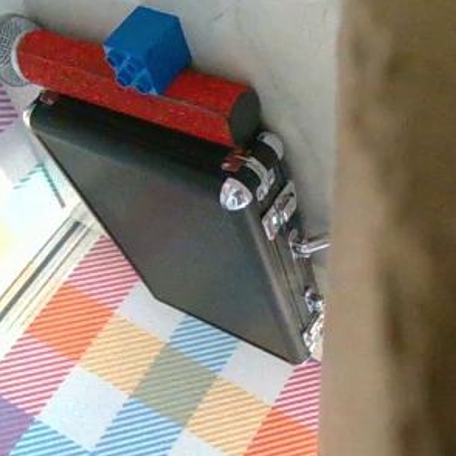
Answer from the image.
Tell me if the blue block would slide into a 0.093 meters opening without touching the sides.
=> yes
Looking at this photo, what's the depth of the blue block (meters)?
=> 0.363 meters
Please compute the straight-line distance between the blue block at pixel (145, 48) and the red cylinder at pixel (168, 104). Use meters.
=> 0.039 meters
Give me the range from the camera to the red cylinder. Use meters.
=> 0.392 meters
